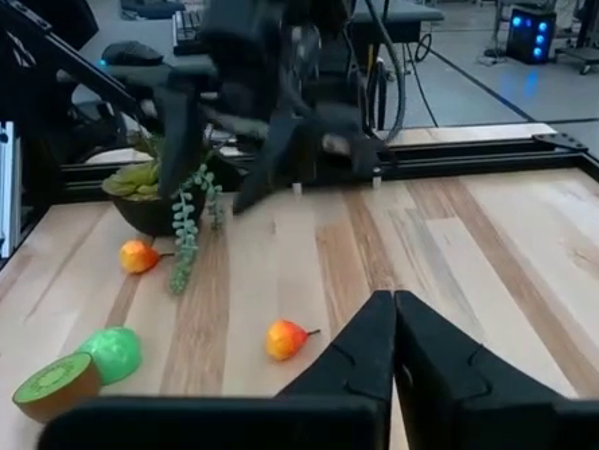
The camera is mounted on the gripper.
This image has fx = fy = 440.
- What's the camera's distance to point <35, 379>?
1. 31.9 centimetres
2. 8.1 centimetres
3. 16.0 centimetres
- 1
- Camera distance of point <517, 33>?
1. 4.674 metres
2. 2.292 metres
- 1
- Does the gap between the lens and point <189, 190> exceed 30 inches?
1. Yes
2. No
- 2
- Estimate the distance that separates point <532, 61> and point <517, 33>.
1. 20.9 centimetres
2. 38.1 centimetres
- 2
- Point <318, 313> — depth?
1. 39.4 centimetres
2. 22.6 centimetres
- 1
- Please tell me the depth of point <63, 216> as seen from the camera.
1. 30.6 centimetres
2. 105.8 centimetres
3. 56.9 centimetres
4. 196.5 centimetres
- 3
